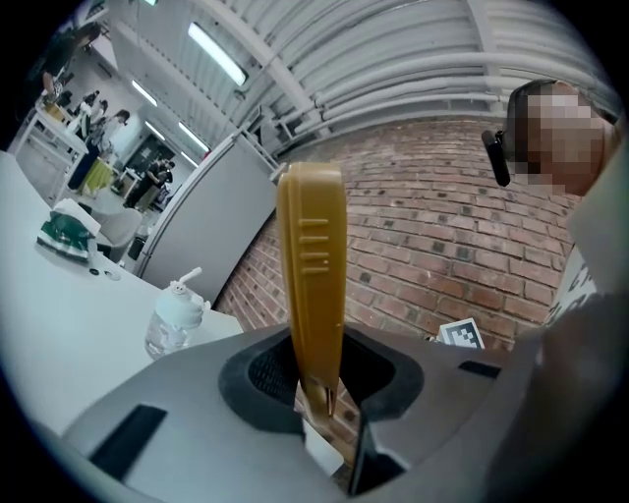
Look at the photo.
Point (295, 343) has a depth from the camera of 7.7 centimetres.
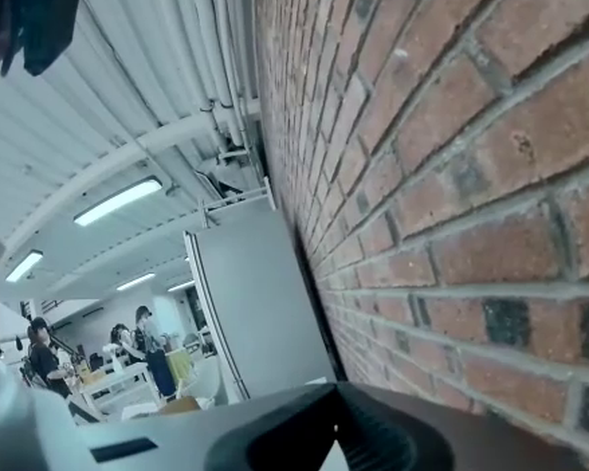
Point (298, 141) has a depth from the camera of 64.9 centimetres.
